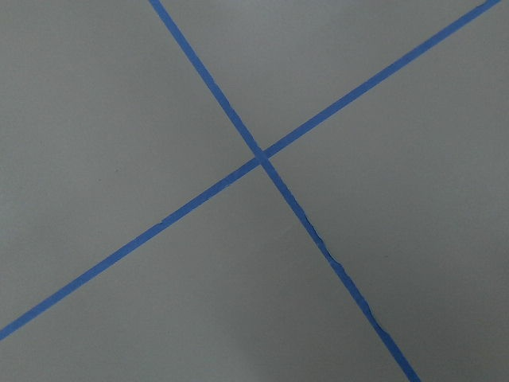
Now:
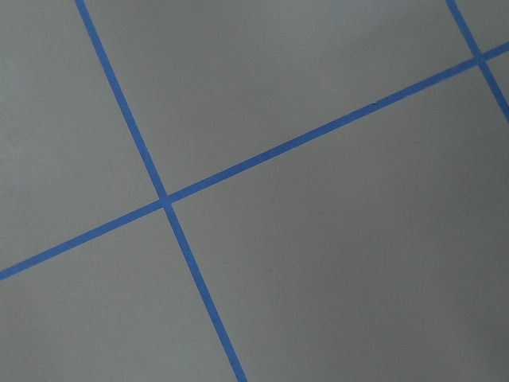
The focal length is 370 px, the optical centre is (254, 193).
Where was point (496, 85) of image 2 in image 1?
[284, 181]
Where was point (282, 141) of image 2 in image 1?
[74, 276]
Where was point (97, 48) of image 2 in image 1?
out of view
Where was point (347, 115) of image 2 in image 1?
[137, 239]
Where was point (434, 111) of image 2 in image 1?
[224, 219]
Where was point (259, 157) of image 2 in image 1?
[53, 297]
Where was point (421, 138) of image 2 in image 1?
[214, 250]
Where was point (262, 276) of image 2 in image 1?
out of view
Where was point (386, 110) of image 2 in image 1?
[175, 226]
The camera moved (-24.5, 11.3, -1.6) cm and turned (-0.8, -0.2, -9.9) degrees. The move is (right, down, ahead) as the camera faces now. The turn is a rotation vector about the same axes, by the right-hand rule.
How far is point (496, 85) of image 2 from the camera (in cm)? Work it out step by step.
Match in image 1: (284, 181)
Lens distortion: small
Without the rotation = (284, 181) rotated by (0.8, 0.2, 9.9) degrees = (287, 181)
Parallax in x = 287 - 496 = -209 px
Pixels from centre = 287 - 254 = 33 px
Depth = (focal length * move right - pixels from centre * move ahead) / parallax = (370 * (-24.5) - 33 * (-1.6)) / (-209) = (-9065 - (-52.8)) / (-209) = -9012.2 / (-209) = 43.1 cm
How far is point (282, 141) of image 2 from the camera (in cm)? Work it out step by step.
Match in image 1: (74, 276)
Lens distortion: small
Without the rotation = (74, 276) rotated by (0.8, 0.2, 9.9) degrees = (65, 239)
Parallax in x = 65 - 282 = -217 px
Pixels from centre = 65 - 254 = -189 px
Depth = (focal length * move right - pixels from centre * move ahead) / parallax = (370 * (-24.5) - (-189) * (-1.6)) / (-217) = (-9065 - 302.4) / (-217) = -9367.4 / (-217) = 43.2 cm
